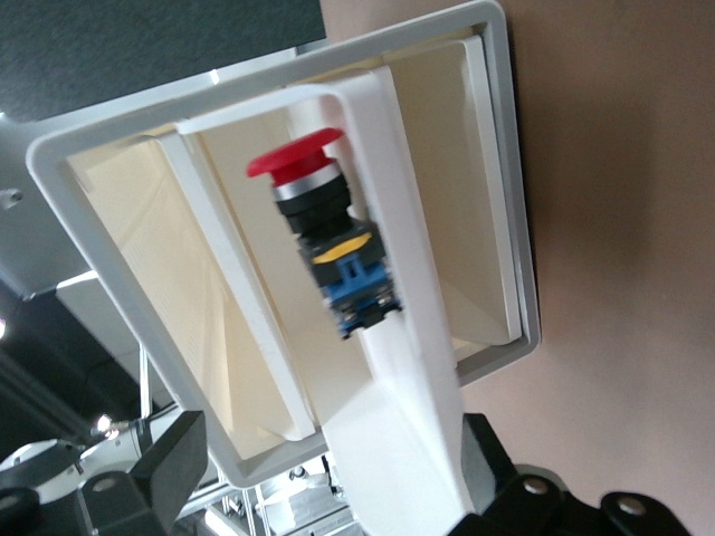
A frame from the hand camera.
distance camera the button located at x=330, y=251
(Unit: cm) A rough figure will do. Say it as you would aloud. twenty-two centimetres
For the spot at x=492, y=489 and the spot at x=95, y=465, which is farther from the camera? the spot at x=95, y=465
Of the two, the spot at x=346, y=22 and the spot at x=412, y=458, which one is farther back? the spot at x=346, y=22
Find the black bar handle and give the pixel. not found
